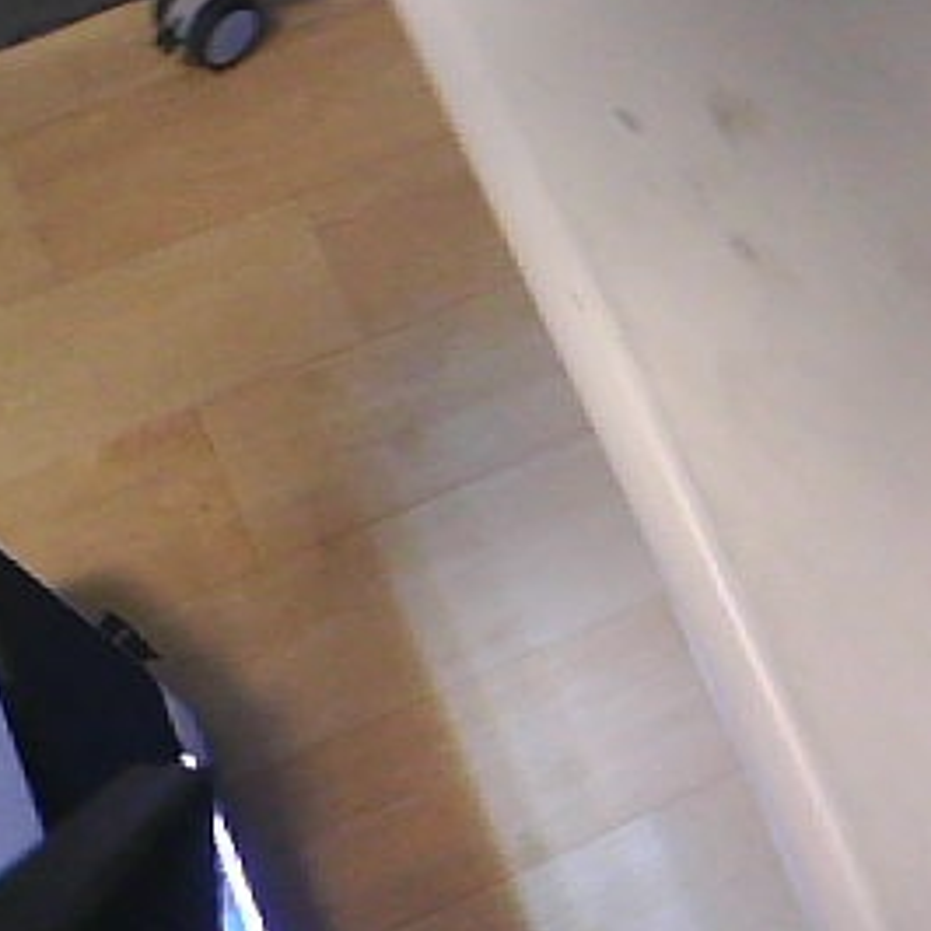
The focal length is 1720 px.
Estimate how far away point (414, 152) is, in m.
1.250
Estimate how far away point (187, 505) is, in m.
1.161
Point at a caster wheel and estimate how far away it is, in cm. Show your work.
Pixel: (208, 19)
Opposite edges: (159, 24), (264, 24)
Span in pixels = 264 - 159 = 105 px
Actual span ~ 7.4 cm
Distance = focal length * actual span / span in pixels = 1720 * 7.4 / 105 = 121.2 cm
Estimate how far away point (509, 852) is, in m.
1.108
